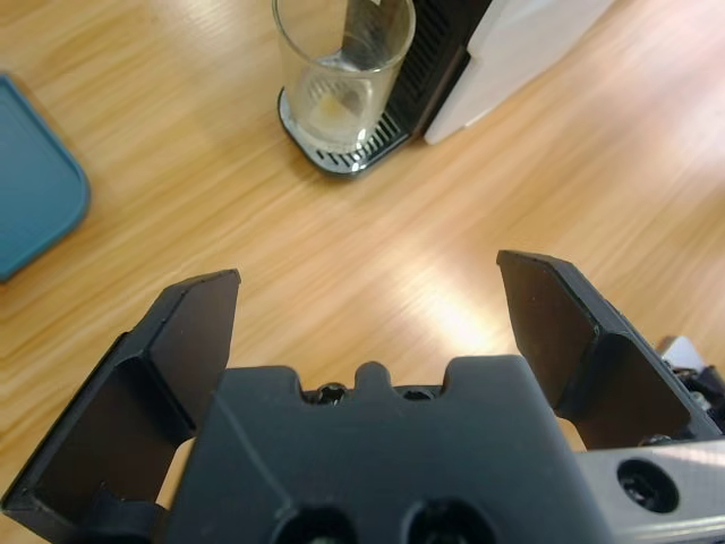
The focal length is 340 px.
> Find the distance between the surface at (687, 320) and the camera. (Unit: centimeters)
31.5 cm.
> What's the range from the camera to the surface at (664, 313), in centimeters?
31.1 cm.
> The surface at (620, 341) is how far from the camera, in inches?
2.9 in.
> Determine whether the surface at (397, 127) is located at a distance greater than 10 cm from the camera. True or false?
True.
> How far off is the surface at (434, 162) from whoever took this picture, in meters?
0.281 m.
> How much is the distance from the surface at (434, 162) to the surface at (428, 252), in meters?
0.077 m.
